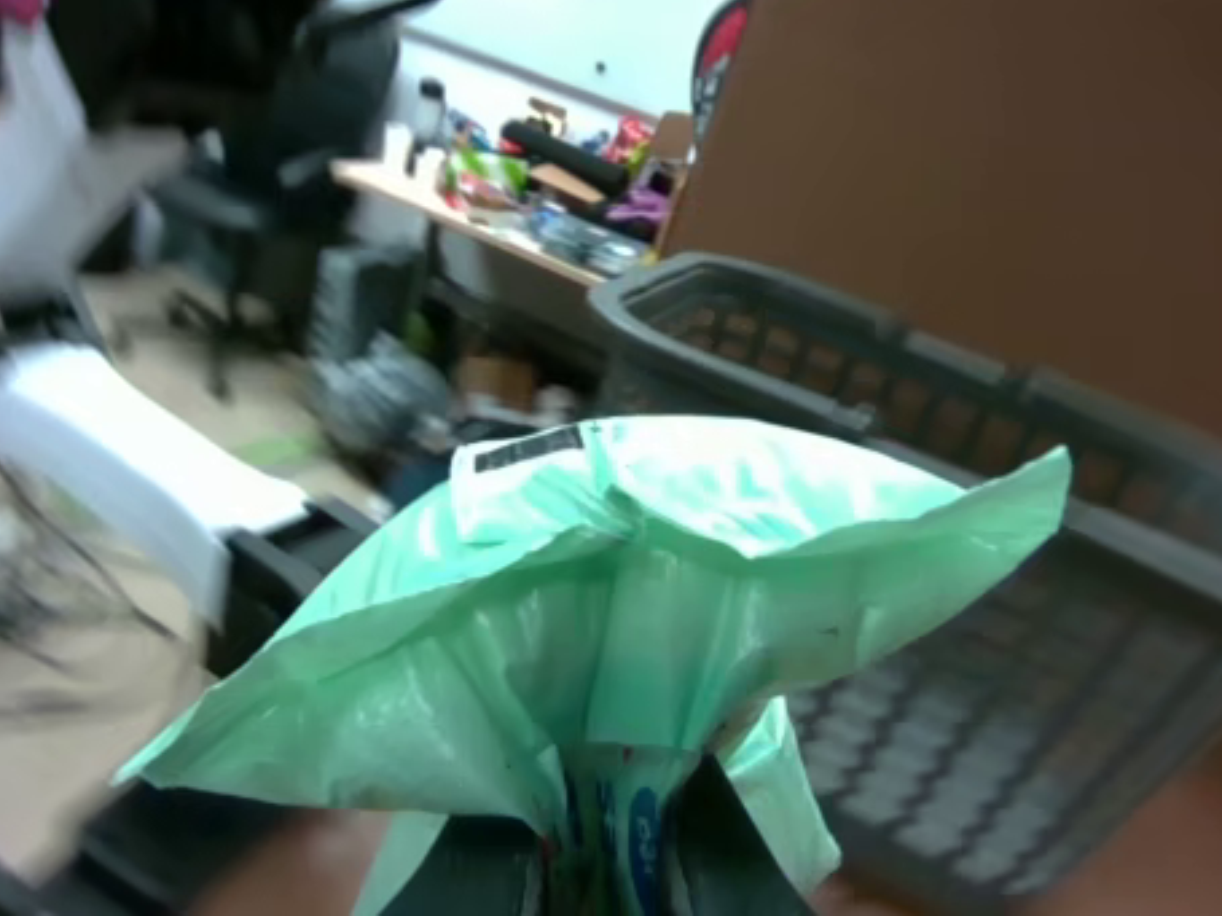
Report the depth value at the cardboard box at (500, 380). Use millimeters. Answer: 2601 mm.
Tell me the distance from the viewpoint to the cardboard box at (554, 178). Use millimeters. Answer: 2495 mm.
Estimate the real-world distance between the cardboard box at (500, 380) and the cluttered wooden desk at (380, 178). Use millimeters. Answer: 660 mm.
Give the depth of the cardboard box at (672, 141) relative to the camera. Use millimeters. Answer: 2409 mm.
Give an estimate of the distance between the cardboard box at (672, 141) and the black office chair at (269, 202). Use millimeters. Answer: 1130 mm.
